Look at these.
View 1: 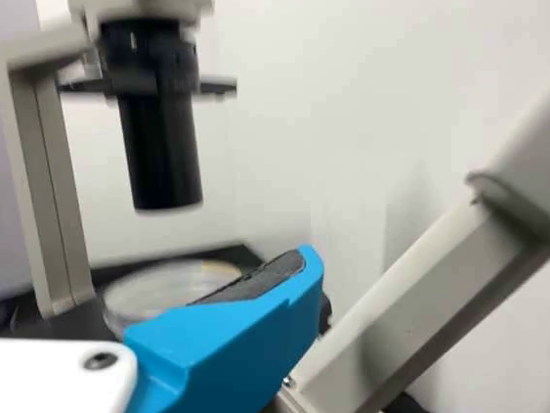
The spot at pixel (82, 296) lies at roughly 15.3 in from the camera.
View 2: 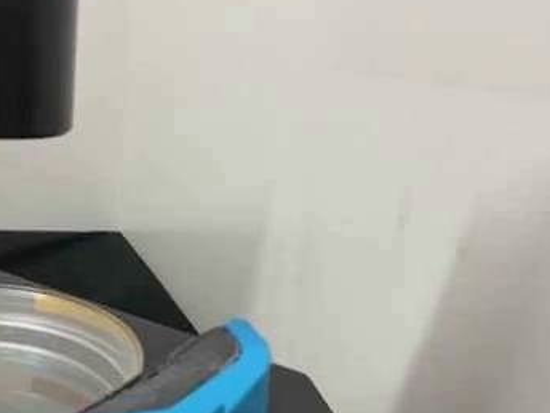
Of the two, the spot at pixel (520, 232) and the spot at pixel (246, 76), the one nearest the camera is the spot at pixel (520, 232).
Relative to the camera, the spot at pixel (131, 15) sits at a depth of 30.9 in.
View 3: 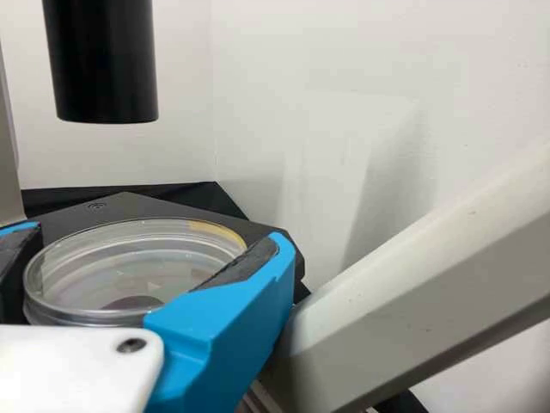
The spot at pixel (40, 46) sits 27.4 in from the camera.
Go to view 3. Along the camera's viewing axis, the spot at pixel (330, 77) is 16.4 in out.
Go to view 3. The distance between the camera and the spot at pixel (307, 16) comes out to 17.7 in.
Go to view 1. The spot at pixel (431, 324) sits 7.5 in from the camera.
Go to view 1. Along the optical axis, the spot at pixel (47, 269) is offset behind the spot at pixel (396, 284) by 6.6 in.
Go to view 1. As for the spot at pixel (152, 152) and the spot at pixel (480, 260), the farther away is the spot at pixel (152, 152).
